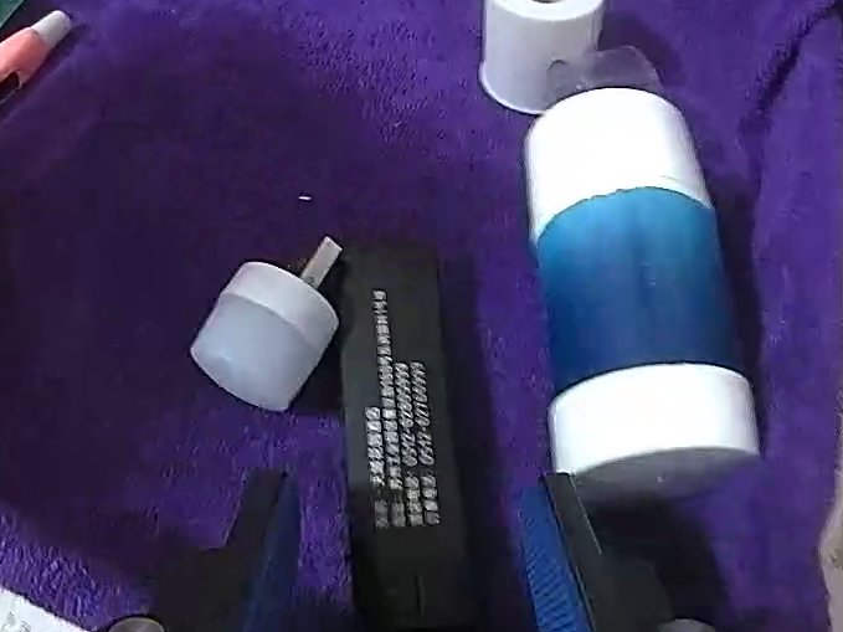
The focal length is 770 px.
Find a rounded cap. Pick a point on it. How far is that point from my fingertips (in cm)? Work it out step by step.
Where the fingertips would meet: at (419, 509), depth ≈ 12.9 cm
Rounded cap: at (272, 330), depth ≈ 14.1 cm
Ahead = object depth − fingertip depth = 14.1 − 12.9 = 1.2 cm
Right of the fingertips ≈ -2.7 cm
Down from the fingertips ≈ -3.1 cm
Straight-line distance = √(ahead² + right² + down²) = √(1.2² + (-2.7)² + (-3.1)²) = 4.3 cm
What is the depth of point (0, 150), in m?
0.197
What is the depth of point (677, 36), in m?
0.191
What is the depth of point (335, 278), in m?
0.154
